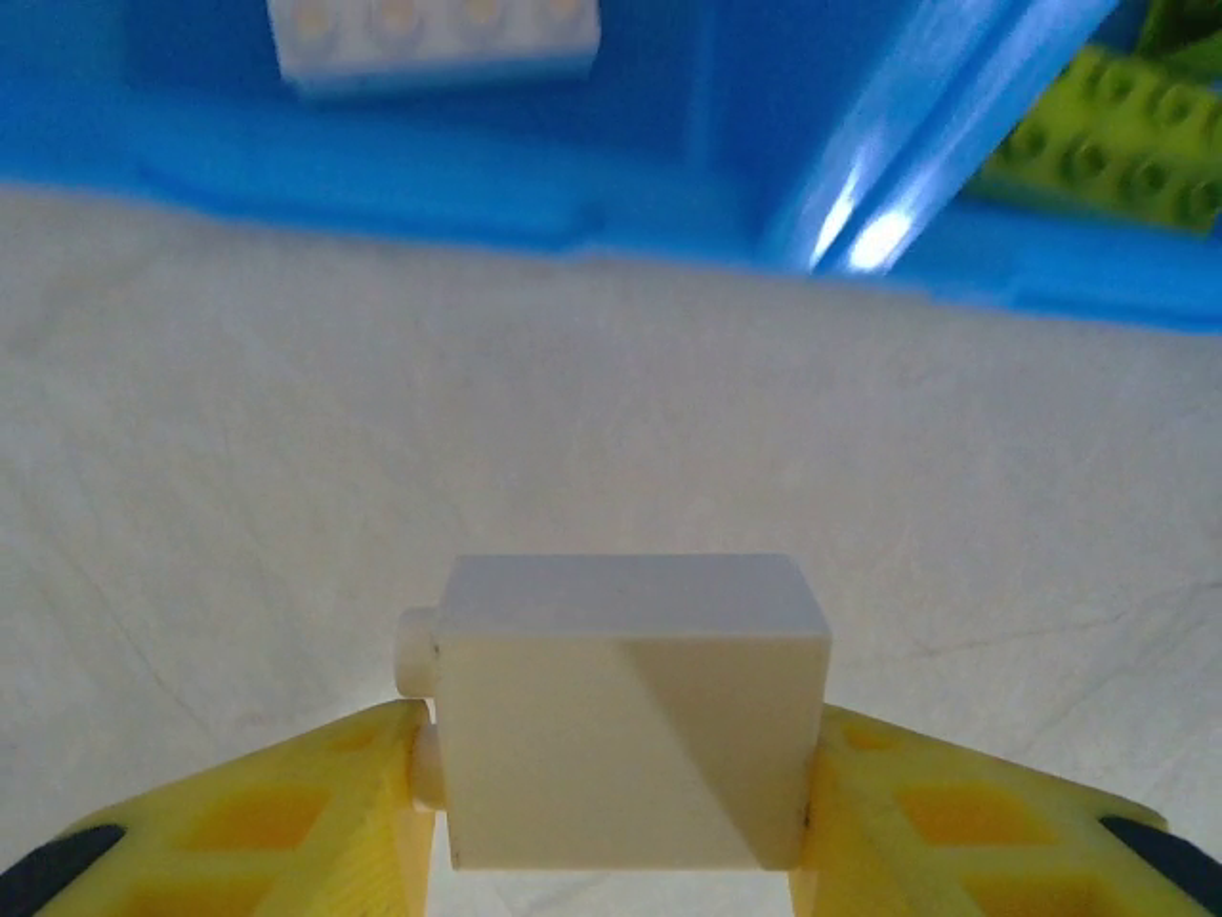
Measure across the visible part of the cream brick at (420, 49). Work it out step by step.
True size: about 6.3 cm
Endpoints: (275, 49), (596, 49)
Size in pixels = 596 - 275 = 321 px
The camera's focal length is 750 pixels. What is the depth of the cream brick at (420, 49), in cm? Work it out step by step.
Distance = focal length * true size / size in pixels = 750 * 6.3 / 321 = 14.7 cm
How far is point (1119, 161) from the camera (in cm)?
17.0
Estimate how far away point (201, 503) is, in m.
0.181
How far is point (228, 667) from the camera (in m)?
0.190
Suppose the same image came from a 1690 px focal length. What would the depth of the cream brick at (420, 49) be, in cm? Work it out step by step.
Distance = focal length * true size / size in pixels = 1690 * 6.3 / 321 = 33.2 cm
